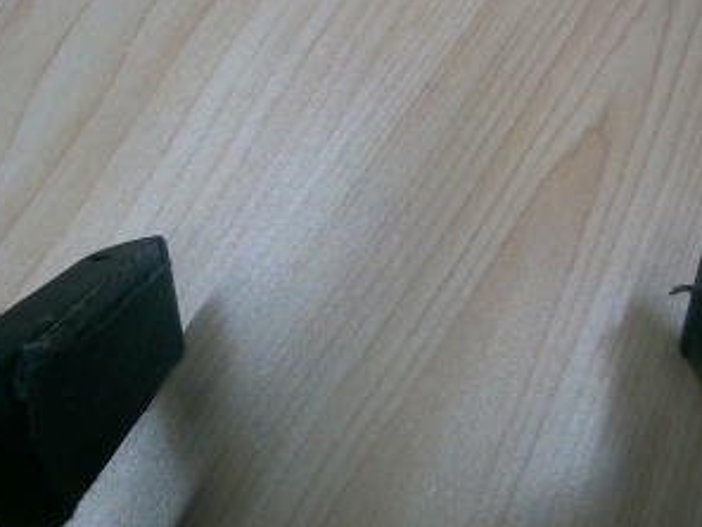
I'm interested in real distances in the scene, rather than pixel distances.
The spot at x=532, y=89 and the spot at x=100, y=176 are 9.7 cm apart.
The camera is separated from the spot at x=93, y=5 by 13.5 cm.
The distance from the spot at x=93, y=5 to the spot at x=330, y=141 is 7.4 cm.
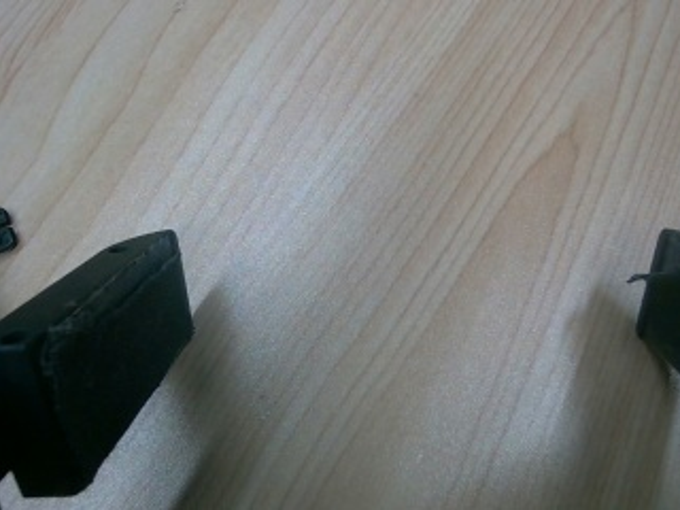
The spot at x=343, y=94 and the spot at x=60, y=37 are 8.2 cm apart.
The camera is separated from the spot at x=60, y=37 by 13.4 cm.
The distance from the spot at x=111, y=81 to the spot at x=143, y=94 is 1.0 cm.
